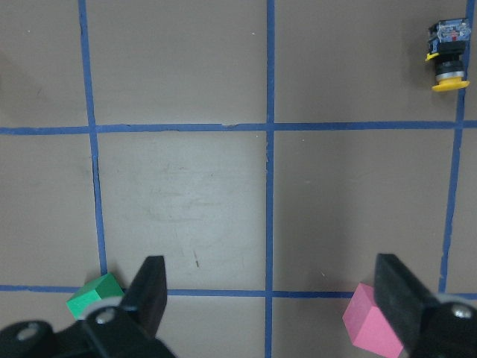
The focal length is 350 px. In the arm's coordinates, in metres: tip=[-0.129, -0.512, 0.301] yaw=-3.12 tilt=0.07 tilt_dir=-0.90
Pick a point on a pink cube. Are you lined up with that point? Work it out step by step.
Pink cube: at (370, 331)
Going straight down, the gripper lands at: (267, 170)
Offset right in the image ≈ 0.126 m
Offset up in the image ≈ -0.195 m
Image right, in the arm's axes = (cos(yaw), sin(yaw)) = (cos(-3.12), sin(-3.12)) = (-1.000, -0.022)
Image up, in the arm's axes = (-sin(yaw), cos(yaw)) = (0.022, -1.000)
Move = offset right × image right + offset up × image up = 0.126 × (-1.000, -0.022) + (-0.195) × (0.022, -1.000) = (-0.130, 0.192) m
New position = tip + move = (-0.129, -0.512) + (-0.130, 0.192) = (-0.259, -0.320) m
Distance to move = √((-0.130)² + 0.192²) = 0.232 m
Lined up (within 0.02 m)? 0.232 ≥ 0.02, so no
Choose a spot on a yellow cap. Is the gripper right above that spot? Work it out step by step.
Yellow cap: at (451, 83)
Going straight down, the gripper lands at: (267, 170)
Offset right in the image ≈ 0.216 m
Offset up in the image ≈ 0.106 m
Image right, in the arm's axes = (cos(yaw), sin(yaw)) = (cos(-3.12), sin(-3.12)) = (-1.000, -0.022)
Image up, in the arm's axes = (-sin(yaw), cos(yaw)) = (0.022, -1.000)
Move = offset right × image right + offset up × image up = 0.216 × (-1.000, -0.022) + 0.106 × (0.022, -1.000) = (-0.214, -0.111) m
New position = tip + move = (-0.129, -0.512) + (-0.214, -0.111) = (-0.343, -0.623) m
Distance to move = √((-0.214)² + (-0.111)²) = 0.241 m
Lined up (within 0.02 m)? 0.241 ≥ 0.02, so no
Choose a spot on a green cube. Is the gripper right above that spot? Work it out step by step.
Green cube: at (103, 287)
Going straight down, the gripper lands at: (267, 170)
Offset right in the image ≈ -0.228 m
Offset up in the image ≈ -0.158 m
Image right, in the arm's axes = (cos(yaw), sin(yaw)) = (cos(-3.12), sin(-3.12)) = (-1.000, -0.022)
Image up, in the arm's axes = (-sin(yaw), cos(yaw)) = (0.022, -1.000)
Move = offset right × image right + offset up × image up = -0.228 × (-1.000, -0.022) + (-0.158) × (0.022, -1.000) = (0.225, 0.163) m
New position = tip + move = (-0.129, -0.512) + (0.225, 0.163) = (0.096, -0.349) m
Distance to move = √(0.225² + 0.163²) = 0.278 m
Lined up (within 0.02 m)? 0.278 ≥ 0.02, so no
